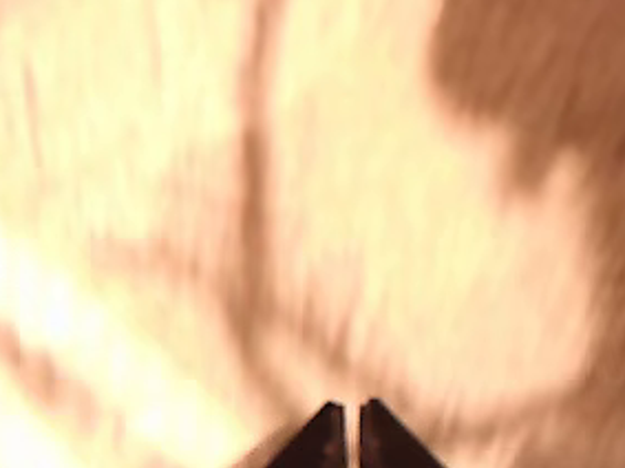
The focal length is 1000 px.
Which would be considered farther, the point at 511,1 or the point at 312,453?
the point at 511,1

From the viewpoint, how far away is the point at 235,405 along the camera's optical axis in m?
0.162

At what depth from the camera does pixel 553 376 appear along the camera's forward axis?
0.175 m

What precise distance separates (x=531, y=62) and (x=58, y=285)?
9.1 centimetres

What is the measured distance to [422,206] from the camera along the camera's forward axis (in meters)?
0.172

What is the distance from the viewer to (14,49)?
158 mm

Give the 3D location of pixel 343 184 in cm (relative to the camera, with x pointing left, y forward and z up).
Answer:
(-0.5, 16.9, 0.8)

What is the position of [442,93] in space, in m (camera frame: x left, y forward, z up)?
(-0.023, 0.175, 0.025)

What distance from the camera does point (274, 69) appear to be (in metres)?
0.168

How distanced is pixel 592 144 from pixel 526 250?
0.079ft

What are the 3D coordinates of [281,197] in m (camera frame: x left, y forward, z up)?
(0.005, 0.166, 0.006)

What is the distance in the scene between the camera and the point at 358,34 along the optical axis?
172 millimetres

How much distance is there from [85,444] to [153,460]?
0.011 meters

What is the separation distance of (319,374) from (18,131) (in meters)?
0.062

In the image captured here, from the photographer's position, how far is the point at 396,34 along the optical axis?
174 millimetres

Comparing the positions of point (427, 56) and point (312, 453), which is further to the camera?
point (427, 56)

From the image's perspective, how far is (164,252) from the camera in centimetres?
16.1

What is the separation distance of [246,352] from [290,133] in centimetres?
3.7

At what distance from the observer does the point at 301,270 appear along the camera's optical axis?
16.6 cm

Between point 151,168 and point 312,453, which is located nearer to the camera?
point 312,453

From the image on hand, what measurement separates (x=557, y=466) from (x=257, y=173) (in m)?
0.073
